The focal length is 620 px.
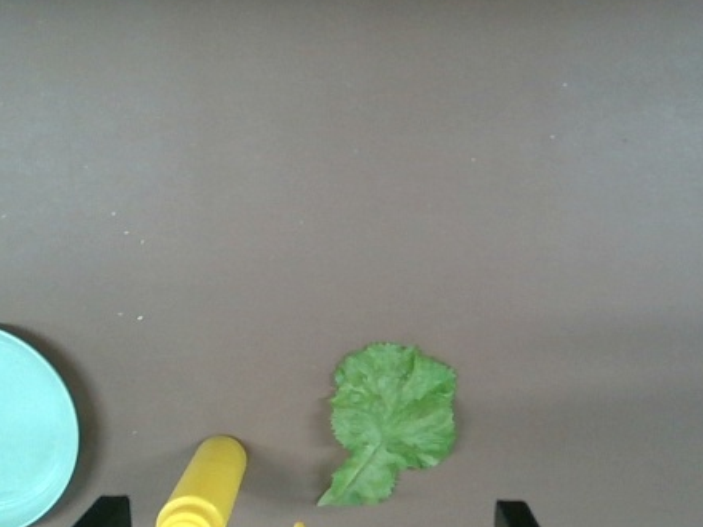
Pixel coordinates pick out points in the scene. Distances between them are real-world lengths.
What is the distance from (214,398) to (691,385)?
17.35 inches

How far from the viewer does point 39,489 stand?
558 mm

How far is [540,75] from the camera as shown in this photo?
54.4 centimetres

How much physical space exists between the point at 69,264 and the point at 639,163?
0.518 metres

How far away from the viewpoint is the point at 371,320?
1.832 feet

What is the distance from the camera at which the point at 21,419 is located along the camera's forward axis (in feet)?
1.836

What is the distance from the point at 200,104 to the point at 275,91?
66 millimetres

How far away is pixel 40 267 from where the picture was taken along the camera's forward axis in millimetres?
556

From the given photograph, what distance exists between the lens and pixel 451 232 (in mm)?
553

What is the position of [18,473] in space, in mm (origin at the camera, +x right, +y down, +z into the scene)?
(-308, 194, 563)

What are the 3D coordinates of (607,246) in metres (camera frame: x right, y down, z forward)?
(0.231, -0.015, 0.554)

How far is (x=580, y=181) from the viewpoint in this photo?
55.0 centimetres

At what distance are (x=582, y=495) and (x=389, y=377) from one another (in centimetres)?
21.9

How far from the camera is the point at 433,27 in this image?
0.542m

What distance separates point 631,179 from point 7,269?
56.5 cm

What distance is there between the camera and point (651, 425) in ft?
1.852

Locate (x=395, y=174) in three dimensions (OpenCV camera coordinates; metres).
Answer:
(0.039, -0.078, 0.550)

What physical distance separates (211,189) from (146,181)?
0.191ft
